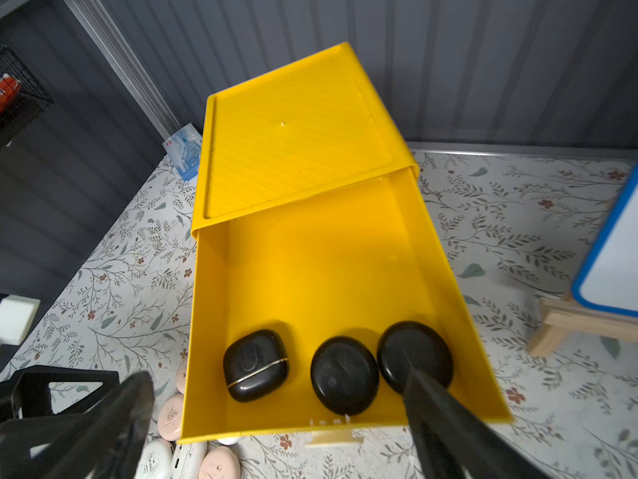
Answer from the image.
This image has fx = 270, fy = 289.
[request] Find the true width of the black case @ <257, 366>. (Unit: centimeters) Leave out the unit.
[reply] 5.1
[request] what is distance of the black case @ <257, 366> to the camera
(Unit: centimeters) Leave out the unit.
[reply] 20.7
